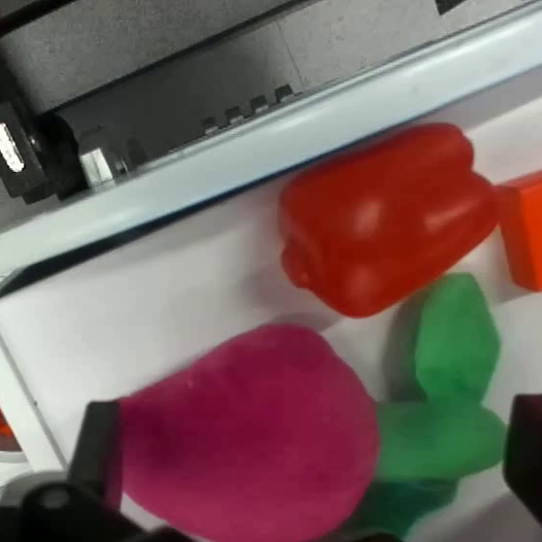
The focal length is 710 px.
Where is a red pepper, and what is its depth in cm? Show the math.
Pixel: (390, 207)
Edge pixels: (285, 269), (478, 174)
Size in the image = √((478 − 285)² + (269 − 174)²) = 215 px
Real size ≈ 4.8 cm
Distance from the camera = focal length × real size / size in the image = 710 × 4.8 / 215 = 15.9 cm
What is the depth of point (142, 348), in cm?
20.1
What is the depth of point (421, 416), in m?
0.189
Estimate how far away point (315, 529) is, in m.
0.181
